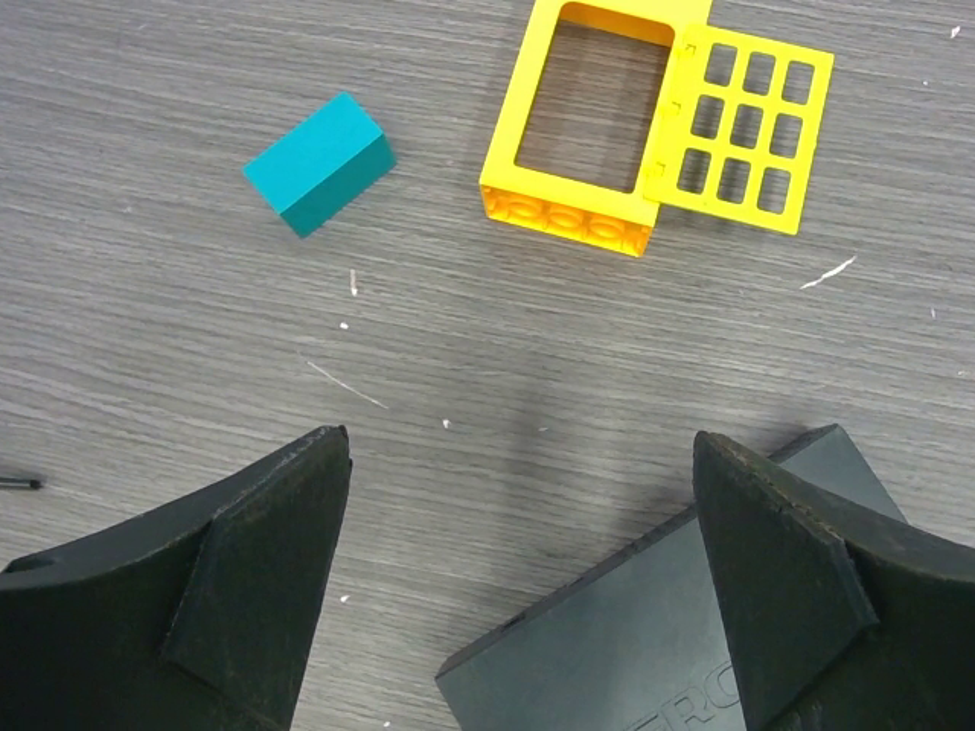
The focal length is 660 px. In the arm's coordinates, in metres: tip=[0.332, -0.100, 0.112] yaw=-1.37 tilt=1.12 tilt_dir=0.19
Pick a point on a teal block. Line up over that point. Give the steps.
Teal block: pixel (322, 166)
Going straight down, the gripper lands at: (521, 481)
Gap right in the image ~ -0.073 m
Gap up in the image ~ 0.113 m
Image right, in the arm's axes = (cos(yaw), sin(yaw)) = (cos(-1.37), sin(-1.37)) = (0.199, -0.980)
Image up, in the arm's axes = (-sin(yaw), cos(yaw)) = (0.980, 0.199)
Move = gap right * image right + gap up * image up = -0.073 * (0.199, -0.980) + 0.113 * (0.980, 0.199) = (0.096, 0.094) m
New position = tip + move = (0.332, -0.100) + (0.096, 0.094) = (0.428, -0.006) m
Distance to move = sqrt(0.096**2 + 0.094**2) = 0.134 m
Lined up to begin with (within 0.02 m)? 0.134 >= 0.02, so no
